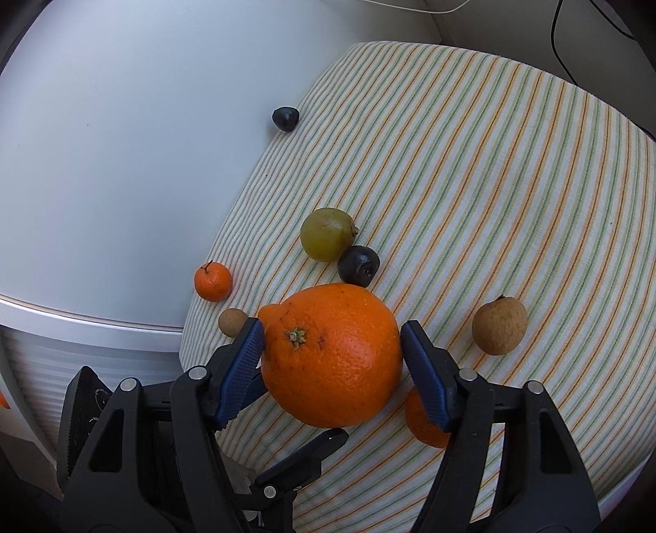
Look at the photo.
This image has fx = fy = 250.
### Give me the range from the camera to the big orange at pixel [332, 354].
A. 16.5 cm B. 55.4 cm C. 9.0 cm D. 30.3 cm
C

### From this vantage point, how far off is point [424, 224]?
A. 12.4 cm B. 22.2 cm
A

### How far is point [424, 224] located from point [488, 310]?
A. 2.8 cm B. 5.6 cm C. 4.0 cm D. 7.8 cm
B

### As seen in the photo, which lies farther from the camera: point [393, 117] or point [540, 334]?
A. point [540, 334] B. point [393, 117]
B

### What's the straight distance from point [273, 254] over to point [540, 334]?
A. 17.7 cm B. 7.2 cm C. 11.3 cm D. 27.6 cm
A

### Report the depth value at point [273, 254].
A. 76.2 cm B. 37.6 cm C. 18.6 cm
C

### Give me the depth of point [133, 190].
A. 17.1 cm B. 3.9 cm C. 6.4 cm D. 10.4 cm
A

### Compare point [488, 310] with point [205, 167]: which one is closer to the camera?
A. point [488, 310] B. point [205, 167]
A

